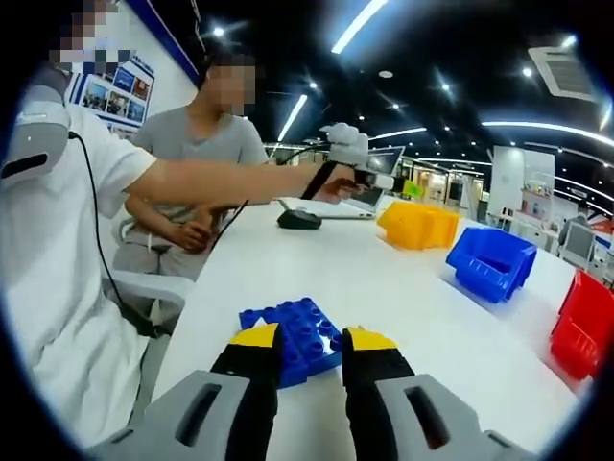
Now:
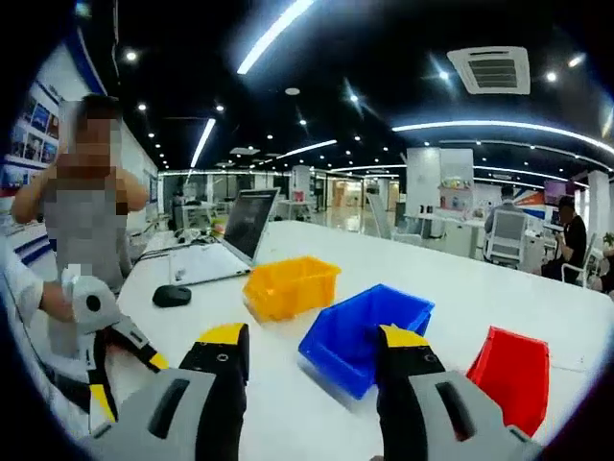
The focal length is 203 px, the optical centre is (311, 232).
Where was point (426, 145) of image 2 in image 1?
[512, 145]
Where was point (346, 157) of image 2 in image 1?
[434, 147]
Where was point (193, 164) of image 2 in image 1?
[280, 138]
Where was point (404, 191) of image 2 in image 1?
[488, 190]
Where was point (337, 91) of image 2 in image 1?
[427, 78]
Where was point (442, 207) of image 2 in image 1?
[523, 212]
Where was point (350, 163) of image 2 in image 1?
[438, 154]
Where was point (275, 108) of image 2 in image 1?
[367, 89]
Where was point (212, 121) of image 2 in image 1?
[304, 98]
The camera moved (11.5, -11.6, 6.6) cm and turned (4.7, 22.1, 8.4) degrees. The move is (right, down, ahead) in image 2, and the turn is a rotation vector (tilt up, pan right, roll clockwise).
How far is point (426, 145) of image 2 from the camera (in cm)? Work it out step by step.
Same point in image 1: (512, 145)
Lens distortion: too large to triangulate
Estimated depth: about 415.9 cm
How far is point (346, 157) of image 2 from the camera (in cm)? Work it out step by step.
Same point in image 1: (434, 147)
Lens distortion: too large to triangulate
Estimated depth: about 494.1 cm
